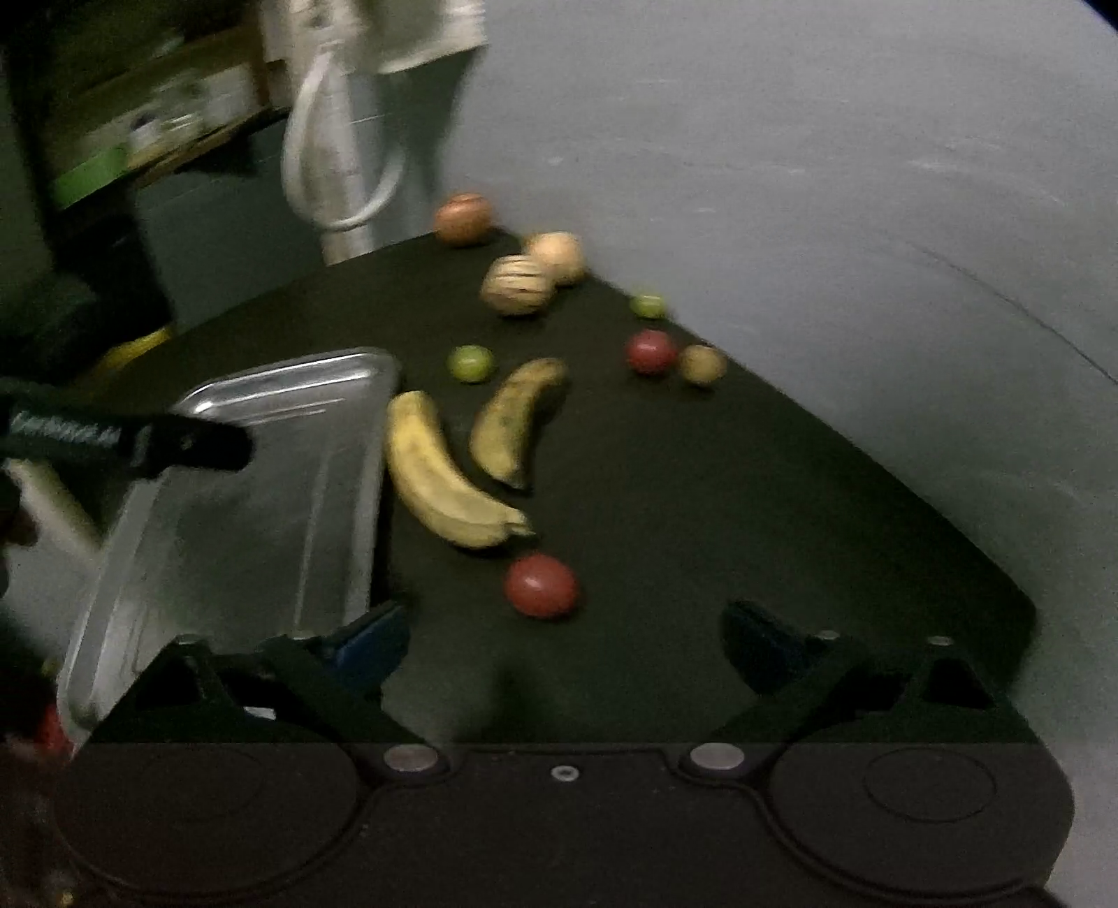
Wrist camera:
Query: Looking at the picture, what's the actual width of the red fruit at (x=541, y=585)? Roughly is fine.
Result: 3 centimetres.
